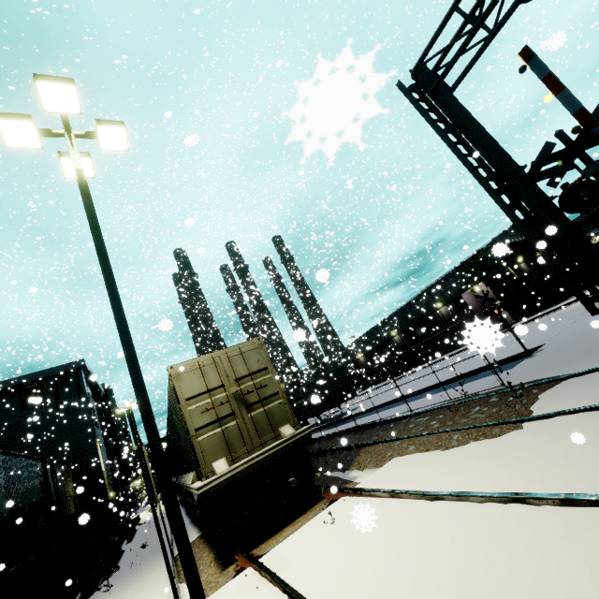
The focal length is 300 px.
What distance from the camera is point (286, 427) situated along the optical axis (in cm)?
737

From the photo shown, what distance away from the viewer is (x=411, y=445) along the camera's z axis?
23.0ft

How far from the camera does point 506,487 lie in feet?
11.8

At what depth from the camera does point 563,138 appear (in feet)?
25.2

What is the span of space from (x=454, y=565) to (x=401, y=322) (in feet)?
136

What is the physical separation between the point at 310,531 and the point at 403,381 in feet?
97.5

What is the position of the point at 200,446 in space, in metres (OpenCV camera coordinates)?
(-2.20, 3.28, 6.67)

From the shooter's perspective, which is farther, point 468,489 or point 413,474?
point 413,474

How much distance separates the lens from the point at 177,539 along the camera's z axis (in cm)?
427

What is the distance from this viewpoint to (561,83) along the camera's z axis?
7.55 metres

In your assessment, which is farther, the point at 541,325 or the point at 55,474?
the point at 55,474

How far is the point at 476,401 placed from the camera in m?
7.92

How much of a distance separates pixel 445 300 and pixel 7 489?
1539 inches

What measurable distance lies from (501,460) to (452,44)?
9513 mm

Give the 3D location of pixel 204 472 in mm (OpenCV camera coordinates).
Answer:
(-2049, 3725, 6461)

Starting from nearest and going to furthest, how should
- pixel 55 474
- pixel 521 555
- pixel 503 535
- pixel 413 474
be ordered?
pixel 521 555
pixel 503 535
pixel 413 474
pixel 55 474

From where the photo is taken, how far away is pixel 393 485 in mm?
5367

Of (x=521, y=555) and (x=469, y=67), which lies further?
(x=469, y=67)

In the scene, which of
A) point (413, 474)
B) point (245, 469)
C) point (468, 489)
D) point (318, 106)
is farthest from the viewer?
point (245, 469)

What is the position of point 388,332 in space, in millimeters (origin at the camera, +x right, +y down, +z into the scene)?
(13290, 4940, 44531)

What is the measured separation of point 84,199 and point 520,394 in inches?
394

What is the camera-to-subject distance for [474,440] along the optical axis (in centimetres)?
551

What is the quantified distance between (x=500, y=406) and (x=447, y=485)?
3196 millimetres
